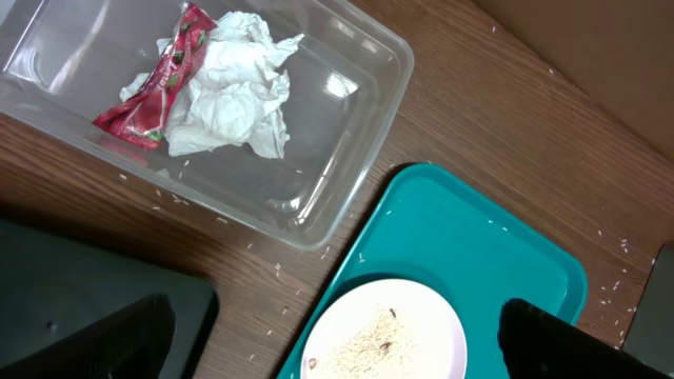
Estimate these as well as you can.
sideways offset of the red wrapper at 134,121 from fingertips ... Left: 17 centimeters
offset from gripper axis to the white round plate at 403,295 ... Right: 7 centimeters and down: 20 centimeters
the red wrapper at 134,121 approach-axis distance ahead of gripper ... 22 centimeters
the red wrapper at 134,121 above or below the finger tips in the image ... Above
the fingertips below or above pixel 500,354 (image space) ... Above
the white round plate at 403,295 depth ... 38 centimeters
